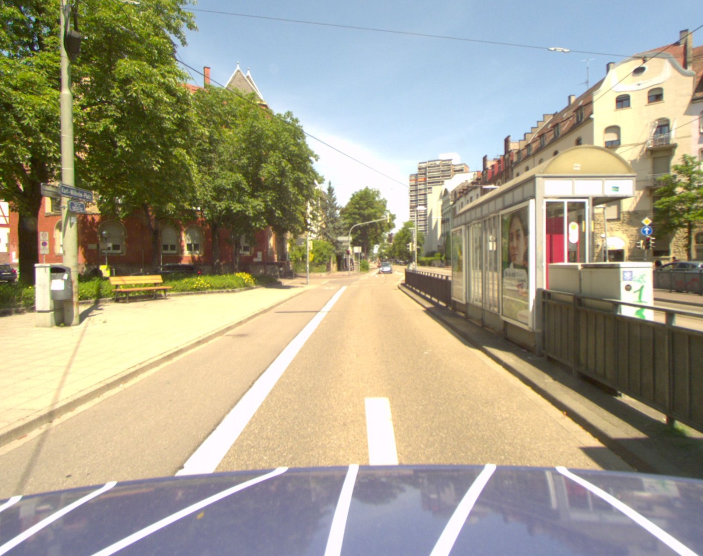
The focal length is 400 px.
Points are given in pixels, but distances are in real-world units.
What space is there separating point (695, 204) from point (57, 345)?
40726mm

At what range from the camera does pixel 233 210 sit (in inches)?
818

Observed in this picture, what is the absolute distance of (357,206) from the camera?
60.2 m

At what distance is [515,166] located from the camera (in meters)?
58.2

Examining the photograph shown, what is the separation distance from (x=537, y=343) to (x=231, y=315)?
892cm

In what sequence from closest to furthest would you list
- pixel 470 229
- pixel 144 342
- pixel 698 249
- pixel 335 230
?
pixel 144 342 → pixel 470 229 → pixel 698 249 → pixel 335 230

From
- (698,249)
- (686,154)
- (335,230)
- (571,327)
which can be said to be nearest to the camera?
(571,327)

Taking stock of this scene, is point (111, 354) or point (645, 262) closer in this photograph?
point (111, 354)

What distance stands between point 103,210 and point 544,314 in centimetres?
3052

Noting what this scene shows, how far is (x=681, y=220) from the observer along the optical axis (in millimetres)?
34892

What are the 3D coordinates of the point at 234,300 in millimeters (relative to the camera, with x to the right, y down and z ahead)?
(-4642, 854, 16110)

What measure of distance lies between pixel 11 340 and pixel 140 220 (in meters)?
28.2

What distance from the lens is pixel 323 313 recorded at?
43.3ft

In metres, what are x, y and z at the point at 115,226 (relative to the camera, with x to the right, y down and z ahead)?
(-18.82, -4.08, 32.22)

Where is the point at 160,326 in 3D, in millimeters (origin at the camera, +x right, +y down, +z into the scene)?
(-4593, 1153, 9821)

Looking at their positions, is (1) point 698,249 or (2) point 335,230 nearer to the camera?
(1) point 698,249

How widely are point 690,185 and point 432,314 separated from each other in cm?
3221

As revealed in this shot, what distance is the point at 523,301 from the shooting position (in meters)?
5.88

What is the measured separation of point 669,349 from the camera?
317 cm

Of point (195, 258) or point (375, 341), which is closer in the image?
point (375, 341)

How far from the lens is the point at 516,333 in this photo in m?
6.08

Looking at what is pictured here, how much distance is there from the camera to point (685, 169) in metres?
31.2

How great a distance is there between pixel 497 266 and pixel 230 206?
51.5 ft
